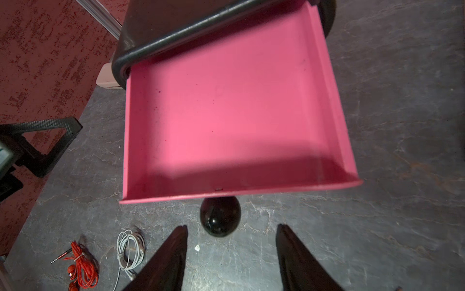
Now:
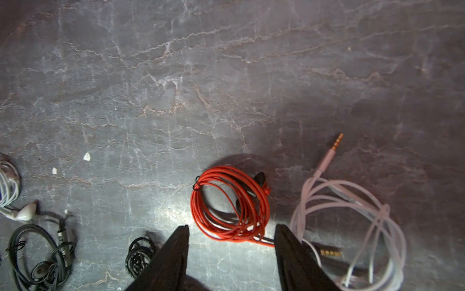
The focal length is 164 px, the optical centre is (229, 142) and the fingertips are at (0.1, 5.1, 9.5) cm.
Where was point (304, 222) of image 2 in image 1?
out of view
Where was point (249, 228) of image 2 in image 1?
out of view
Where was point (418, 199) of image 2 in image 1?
out of view
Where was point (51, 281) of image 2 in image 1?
out of view
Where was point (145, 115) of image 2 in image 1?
[244, 229]
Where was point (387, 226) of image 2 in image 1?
out of view
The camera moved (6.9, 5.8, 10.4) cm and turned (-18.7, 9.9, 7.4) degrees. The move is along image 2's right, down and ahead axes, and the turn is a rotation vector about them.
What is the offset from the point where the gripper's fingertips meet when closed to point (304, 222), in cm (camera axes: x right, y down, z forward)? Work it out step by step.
In image 1: out of view, so can't triangulate
Estimated depth ≈ 11.8 cm
Right of the camera ≈ 5.5 cm
Down from the camera ≈ 5.4 cm
From the fingertips = (right, down, depth) - fingertips = (5.5, 5.4, 11.8) - (0.1, 5.1, 9.5) = (5.4, 0.3, 2.3) cm
Is that point where the fingertips would close? no
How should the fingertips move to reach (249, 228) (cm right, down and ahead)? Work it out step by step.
In image 1: out of view, so can't triangulate
Estimated depth ≈ 12.4 cm
Right of the camera ≈ 1.5 cm
Down from the camera ≈ 6.1 cm
From the fingertips = (right, down, depth) - fingertips = (1.5, 6.1, 12.4) - (0.1, 5.1, 9.5) = (1.4, 1.0, 2.9) cm
Is that point where the fingertips would close? no
